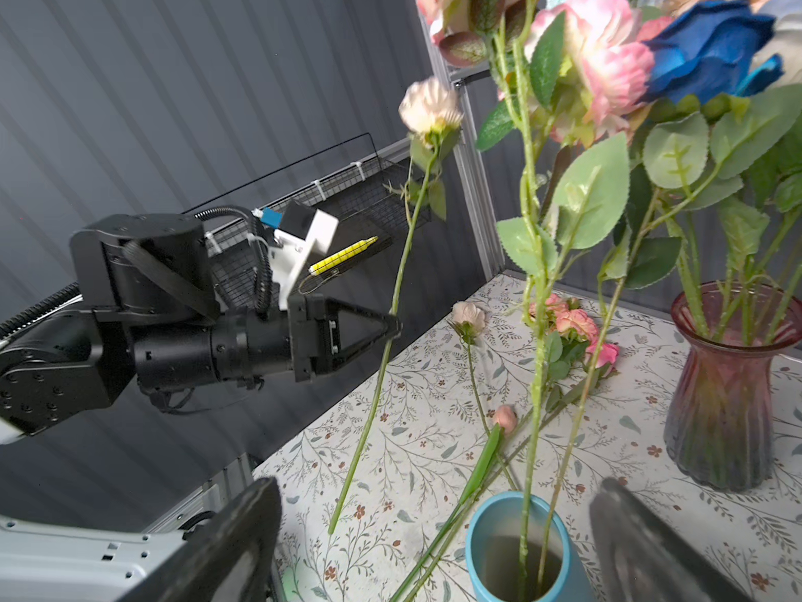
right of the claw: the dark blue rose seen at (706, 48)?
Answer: Yes
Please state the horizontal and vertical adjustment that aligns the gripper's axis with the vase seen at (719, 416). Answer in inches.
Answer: 11.0 in to the right, 6.4 in down
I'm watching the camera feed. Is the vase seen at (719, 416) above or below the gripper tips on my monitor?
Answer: Above
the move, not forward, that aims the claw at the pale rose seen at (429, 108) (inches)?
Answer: 0.5 in to the left, 3.8 in up
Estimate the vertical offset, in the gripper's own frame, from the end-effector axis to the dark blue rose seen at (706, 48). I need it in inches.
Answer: 4.6 in up
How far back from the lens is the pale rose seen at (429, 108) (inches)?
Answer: 14.1 in
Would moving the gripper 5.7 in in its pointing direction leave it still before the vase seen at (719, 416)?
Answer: Yes
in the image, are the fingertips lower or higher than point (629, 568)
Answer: Higher
